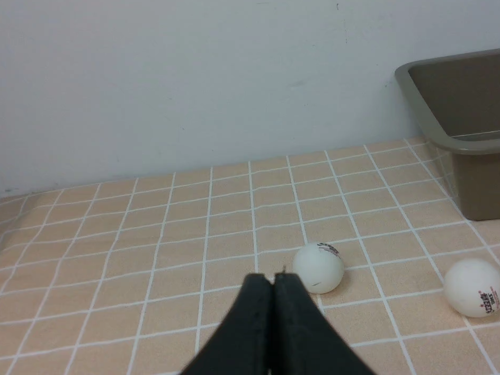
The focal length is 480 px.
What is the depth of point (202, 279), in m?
0.401
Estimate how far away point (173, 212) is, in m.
0.505
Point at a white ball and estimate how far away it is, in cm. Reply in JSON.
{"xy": [473, 280], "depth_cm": 30.7}
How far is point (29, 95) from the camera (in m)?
0.545
